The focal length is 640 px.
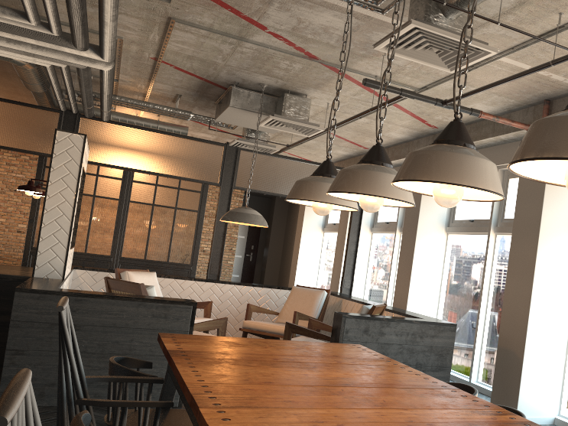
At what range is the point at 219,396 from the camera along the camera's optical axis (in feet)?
7.49

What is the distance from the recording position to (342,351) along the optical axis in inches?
143

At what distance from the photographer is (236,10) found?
531cm

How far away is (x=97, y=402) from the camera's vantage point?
2436 millimetres

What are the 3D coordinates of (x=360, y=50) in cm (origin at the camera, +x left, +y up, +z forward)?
(-65, 139, 560)

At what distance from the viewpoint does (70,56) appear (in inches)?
248

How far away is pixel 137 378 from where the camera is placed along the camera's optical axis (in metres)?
2.88

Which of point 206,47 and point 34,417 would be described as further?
point 206,47

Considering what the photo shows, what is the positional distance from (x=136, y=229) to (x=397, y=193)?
27.6 feet

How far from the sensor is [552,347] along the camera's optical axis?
5517 millimetres

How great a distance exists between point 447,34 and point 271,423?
8.75 feet

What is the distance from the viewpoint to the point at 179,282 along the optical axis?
28.9 ft

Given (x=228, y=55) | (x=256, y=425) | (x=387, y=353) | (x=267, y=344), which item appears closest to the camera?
(x=256, y=425)

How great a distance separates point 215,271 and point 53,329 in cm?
452

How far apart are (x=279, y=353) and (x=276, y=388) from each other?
0.87m

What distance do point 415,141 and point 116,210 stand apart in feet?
14.8

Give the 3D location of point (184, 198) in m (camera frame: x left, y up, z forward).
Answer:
(1.43, 0.21, 10.64)

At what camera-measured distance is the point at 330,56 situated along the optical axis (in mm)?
5926

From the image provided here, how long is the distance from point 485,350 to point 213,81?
434 centimetres

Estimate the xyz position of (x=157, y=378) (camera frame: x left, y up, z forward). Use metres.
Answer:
(0.50, -0.70, 2.89)

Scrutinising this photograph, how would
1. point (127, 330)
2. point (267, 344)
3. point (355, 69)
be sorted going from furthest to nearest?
point (355, 69), point (127, 330), point (267, 344)

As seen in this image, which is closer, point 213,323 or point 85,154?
point 213,323

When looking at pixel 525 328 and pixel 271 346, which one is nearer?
pixel 271 346
